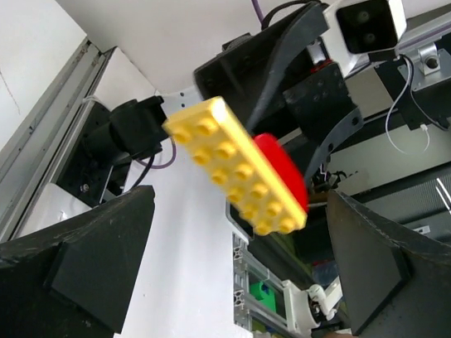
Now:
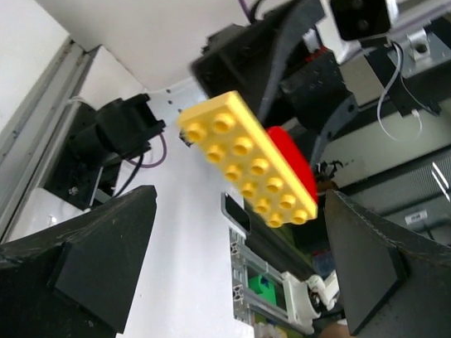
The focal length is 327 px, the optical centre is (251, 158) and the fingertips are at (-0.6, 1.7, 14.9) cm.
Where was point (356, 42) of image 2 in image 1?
[364, 55]
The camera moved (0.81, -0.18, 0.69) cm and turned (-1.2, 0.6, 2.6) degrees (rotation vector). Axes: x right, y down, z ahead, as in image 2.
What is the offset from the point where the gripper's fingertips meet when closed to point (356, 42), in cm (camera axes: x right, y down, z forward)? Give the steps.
Match in image 1: (364, 55)
Lens distortion: small
With the camera's turn undone = (364, 55) rotated by (1.2, -0.6, -2.6) degrees = (356, 43)
Disparity in y = 43 - 42 = 1 px, too small to triangulate
Depth by eye: about 26.7 cm
Right of the camera = (x - centre x) * depth / focal length = (356 - 251) * 26.7 / 327 = 8.6 cm
Down from the camera = (y - centre y) * depth / focal length = (42 - 158) * 26.7 / 327 = -9.5 cm
From the fingertips = (right, down, depth) - fingertips = (8.6, -9.5, 26.7) - (-0.6, 1.7, 14.9) = (9.2, -11.2, 11.8) cm
Between the fingers? no
